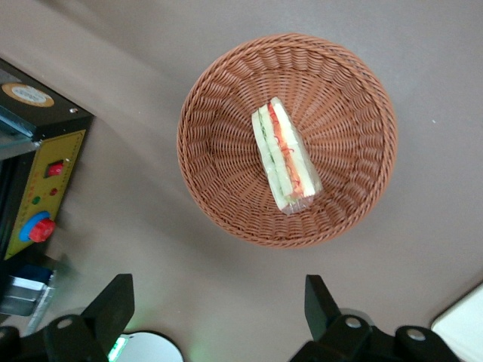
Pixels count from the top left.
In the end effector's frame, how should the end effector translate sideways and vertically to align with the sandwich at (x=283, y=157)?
right: 0.062 m, then up: 0.052 m
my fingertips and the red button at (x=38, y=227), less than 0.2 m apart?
no
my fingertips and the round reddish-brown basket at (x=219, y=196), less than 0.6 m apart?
yes
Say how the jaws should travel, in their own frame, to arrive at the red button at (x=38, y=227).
left: 0.321 m, then down: 0.068 m, then forward: 0.305 m
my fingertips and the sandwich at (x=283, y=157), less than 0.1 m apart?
no
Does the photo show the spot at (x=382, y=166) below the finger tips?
no
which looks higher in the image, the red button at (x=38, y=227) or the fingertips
the red button at (x=38, y=227)
